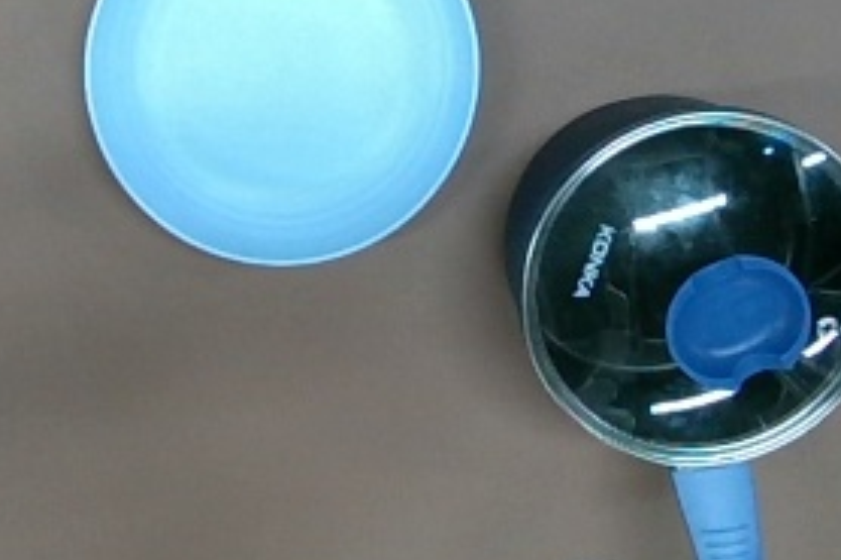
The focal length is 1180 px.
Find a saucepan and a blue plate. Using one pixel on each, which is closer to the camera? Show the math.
Saucepan: pixel (706, 286), depth ≈ 49.2 cm
Blue plate: pixel (282, 68), depth ≈ 61.2 cm
Compare the depths: 49.2 < 61.2
Answer: saucepan
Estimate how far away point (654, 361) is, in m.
0.54
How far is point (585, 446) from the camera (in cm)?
64.7
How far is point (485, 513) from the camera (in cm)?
65.5
